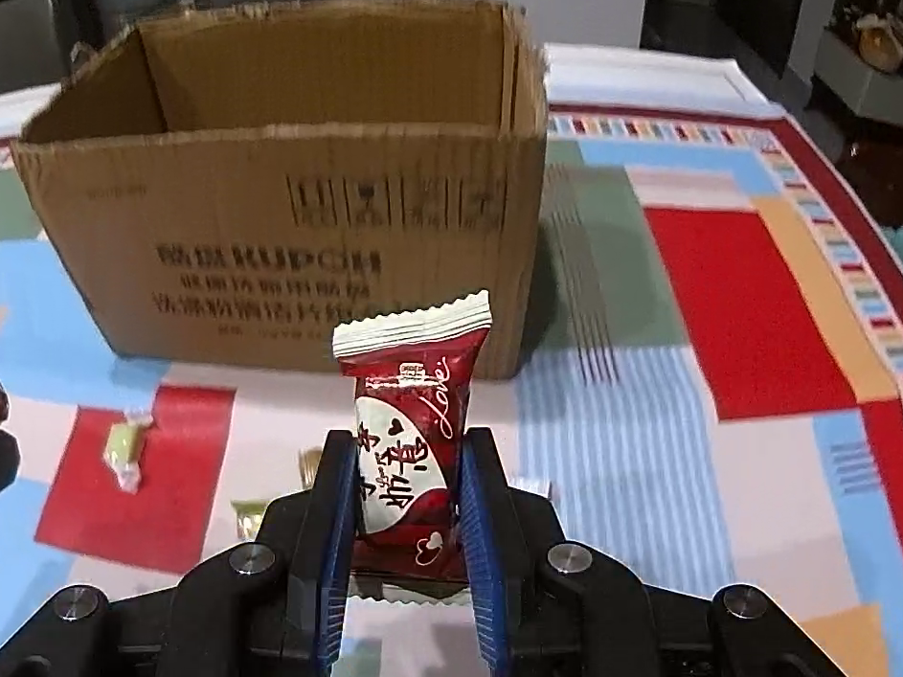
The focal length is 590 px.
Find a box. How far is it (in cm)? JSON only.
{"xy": [241, 183], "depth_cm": 21.9}
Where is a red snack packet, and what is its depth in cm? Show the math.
Location: (411, 364)
Opposite edges: (408, 312), (446, 568)
Apparent size = sqrt((446 - 408)**2 + (568 - 312)**2) = 259 px
True size ~ 5.2 cm
Distance from the camera = focal length * true size / apparent size = 590 * 5.2 / 259 = 11.8 cm
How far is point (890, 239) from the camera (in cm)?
56.3
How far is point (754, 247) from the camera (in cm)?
36.9
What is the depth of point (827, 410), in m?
0.27
